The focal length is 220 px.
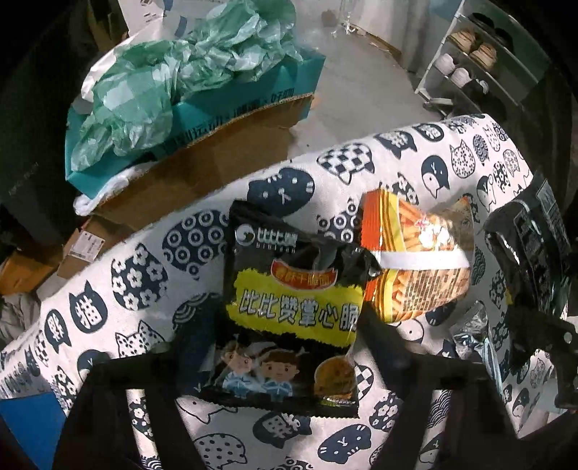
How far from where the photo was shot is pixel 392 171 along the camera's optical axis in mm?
140

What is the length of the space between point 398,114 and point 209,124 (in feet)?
2.678

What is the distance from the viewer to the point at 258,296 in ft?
0.327

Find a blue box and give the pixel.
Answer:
(33,423)

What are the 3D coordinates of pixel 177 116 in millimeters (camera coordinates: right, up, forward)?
(-110, 127, 175)

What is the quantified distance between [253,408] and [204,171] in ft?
0.902

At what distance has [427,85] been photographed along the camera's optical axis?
0.694 m

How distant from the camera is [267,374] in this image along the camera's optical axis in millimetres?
93

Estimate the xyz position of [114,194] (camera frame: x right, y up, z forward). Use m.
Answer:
(-0.196, 0.056, 0.191)

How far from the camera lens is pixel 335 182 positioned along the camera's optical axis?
130 mm

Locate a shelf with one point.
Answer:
[481, 65]

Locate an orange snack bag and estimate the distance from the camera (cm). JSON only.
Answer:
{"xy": [415, 260], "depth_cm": 10.8}

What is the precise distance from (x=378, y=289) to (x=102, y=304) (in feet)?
0.567

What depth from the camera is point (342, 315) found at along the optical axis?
9.2 centimetres

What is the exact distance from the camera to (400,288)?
0.115 metres

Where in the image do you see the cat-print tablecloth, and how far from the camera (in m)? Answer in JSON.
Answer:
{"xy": [145, 268], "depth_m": 0.109}

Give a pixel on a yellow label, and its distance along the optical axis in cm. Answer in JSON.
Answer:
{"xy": [293, 315], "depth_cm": 9.5}

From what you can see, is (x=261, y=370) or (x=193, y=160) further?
(x=193, y=160)

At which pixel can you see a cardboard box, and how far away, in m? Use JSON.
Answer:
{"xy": [202, 159], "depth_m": 0.250}

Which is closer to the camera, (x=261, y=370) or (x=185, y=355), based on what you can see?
(x=185, y=355)

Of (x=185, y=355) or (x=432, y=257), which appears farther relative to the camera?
(x=432, y=257)

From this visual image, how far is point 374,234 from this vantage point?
120 millimetres

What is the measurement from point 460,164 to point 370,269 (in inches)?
6.45
